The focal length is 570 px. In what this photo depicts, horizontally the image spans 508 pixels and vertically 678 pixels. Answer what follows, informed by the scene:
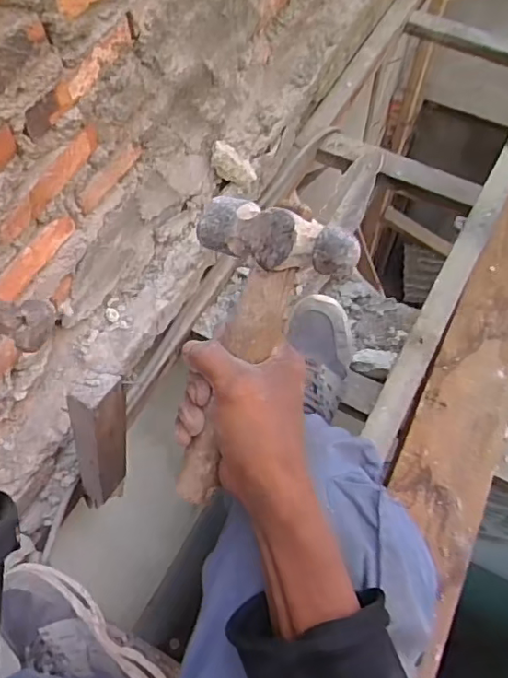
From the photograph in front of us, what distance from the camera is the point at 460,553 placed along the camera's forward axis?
26.67 inches

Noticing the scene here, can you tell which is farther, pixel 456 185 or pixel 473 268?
pixel 456 185

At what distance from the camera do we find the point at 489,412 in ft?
2.516

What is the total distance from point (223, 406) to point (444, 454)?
466 millimetres

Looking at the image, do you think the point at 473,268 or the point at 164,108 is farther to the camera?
the point at 473,268

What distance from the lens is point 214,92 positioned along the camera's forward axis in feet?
2.834

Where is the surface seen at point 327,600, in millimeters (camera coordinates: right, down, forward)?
(45, 161, 353)

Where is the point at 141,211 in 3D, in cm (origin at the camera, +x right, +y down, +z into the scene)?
(-16.2, -18.3, 81.6)

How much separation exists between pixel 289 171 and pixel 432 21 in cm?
64.4

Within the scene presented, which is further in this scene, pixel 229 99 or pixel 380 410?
pixel 229 99

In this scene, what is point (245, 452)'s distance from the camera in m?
0.365

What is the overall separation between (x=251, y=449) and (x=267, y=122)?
2.551 ft

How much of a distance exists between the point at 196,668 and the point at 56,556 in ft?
3.436

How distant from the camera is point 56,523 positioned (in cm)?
80.8

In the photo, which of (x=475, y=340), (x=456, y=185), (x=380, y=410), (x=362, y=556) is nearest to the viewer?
(x=362, y=556)

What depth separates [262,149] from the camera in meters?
1.011

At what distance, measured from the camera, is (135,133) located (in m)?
0.742

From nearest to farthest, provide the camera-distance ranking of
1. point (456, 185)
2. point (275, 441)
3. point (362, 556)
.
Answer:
point (275, 441) < point (362, 556) < point (456, 185)

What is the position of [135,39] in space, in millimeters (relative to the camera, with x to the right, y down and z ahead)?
(-140, -353, 668)

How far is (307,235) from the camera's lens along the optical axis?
1.172 feet

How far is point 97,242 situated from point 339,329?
380mm

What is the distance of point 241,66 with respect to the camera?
2.969ft

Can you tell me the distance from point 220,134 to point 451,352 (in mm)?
496
